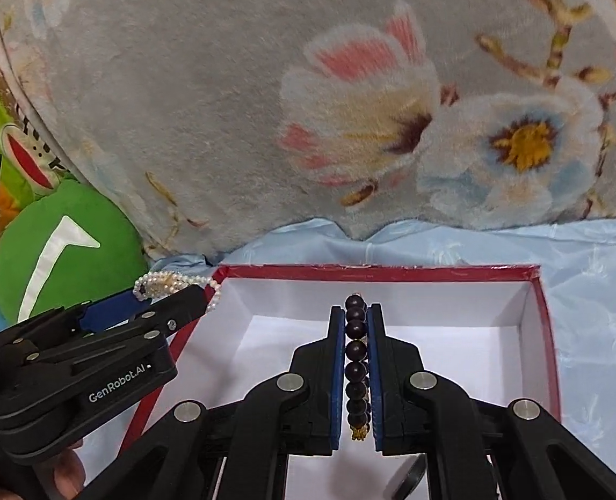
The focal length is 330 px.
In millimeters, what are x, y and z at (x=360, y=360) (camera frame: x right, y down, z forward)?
(19, 42, 120)

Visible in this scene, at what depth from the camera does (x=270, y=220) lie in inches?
18.34

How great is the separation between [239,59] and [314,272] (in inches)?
8.70

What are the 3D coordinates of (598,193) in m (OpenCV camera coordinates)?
(0.347, -0.066, 0.285)

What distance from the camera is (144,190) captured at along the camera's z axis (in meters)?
0.476

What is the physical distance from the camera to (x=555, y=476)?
0.038 m

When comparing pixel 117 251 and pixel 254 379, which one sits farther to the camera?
pixel 117 251

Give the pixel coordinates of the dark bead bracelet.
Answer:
(356, 353)

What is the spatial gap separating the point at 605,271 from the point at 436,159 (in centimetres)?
23.6

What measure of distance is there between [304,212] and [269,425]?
386 mm

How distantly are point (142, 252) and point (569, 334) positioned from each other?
0.694 metres

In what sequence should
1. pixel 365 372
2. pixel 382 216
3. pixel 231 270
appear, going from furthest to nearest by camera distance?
pixel 382 216
pixel 231 270
pixel 365 372

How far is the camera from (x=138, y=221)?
559 millimetres

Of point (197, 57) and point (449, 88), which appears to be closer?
point (449, 88)

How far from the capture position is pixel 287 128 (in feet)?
1.096

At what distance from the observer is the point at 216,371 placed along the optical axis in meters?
0.354

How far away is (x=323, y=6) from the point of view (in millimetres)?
220

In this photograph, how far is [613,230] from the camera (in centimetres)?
28.1
